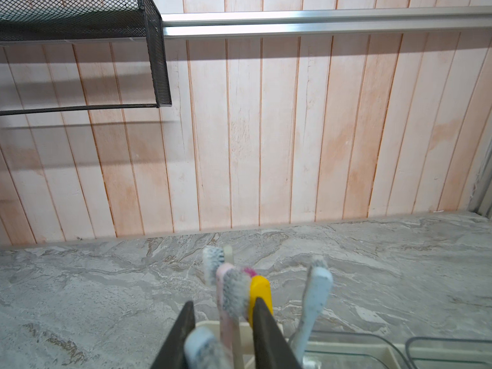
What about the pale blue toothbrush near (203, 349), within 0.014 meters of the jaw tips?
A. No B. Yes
A

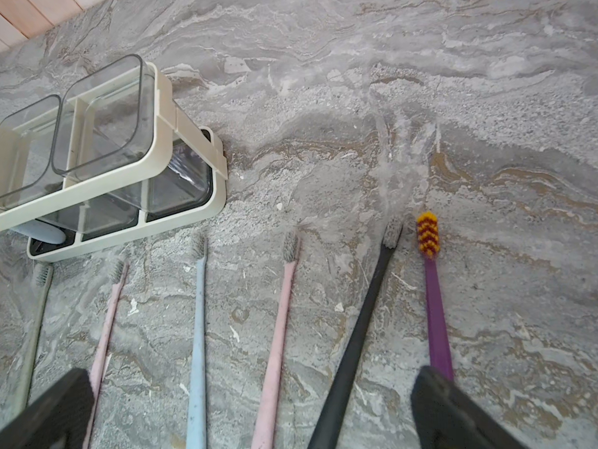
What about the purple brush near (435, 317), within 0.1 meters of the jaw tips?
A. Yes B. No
B

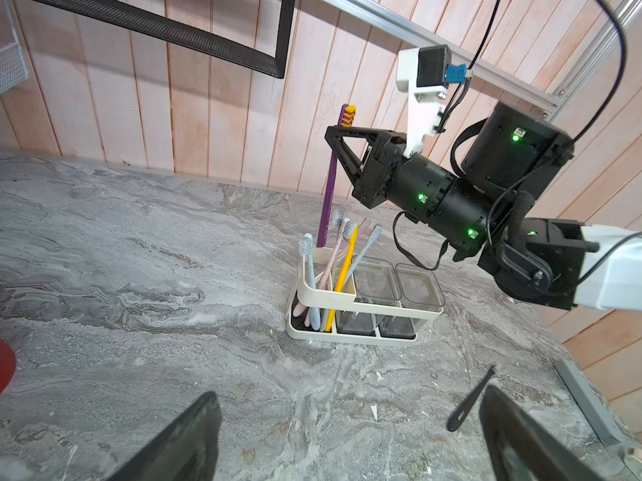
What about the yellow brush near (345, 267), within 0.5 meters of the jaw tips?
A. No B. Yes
B

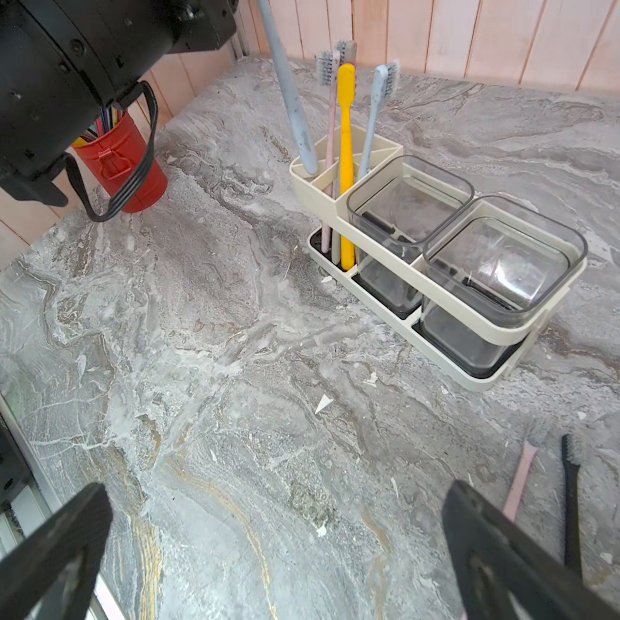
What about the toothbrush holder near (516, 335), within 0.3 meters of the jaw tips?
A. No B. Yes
B

